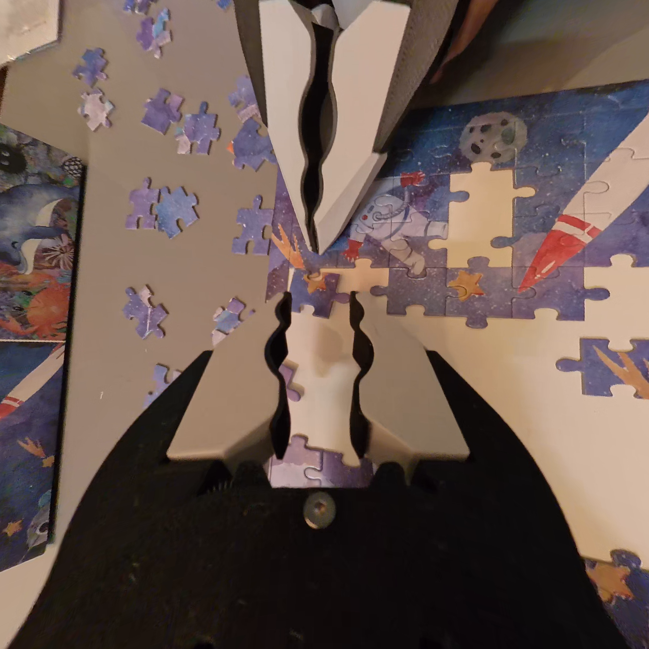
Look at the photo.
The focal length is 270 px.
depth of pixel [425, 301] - 154 millimetres
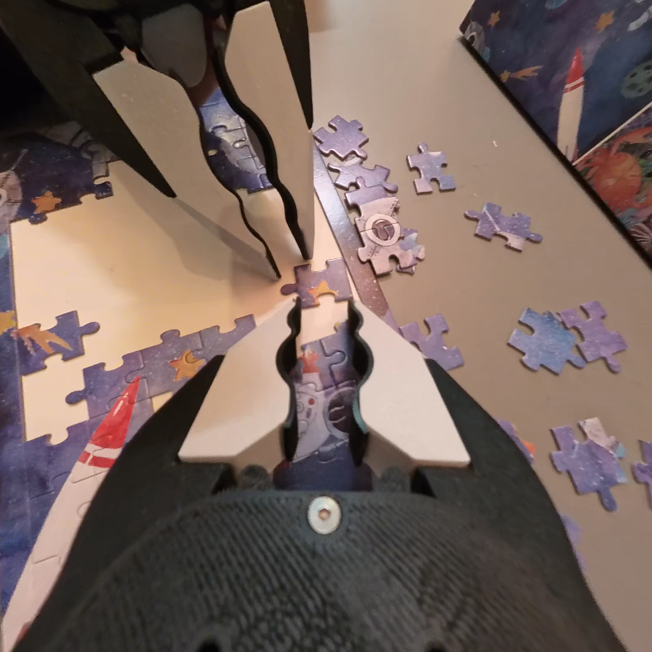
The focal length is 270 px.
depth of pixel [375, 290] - 166 millimetres
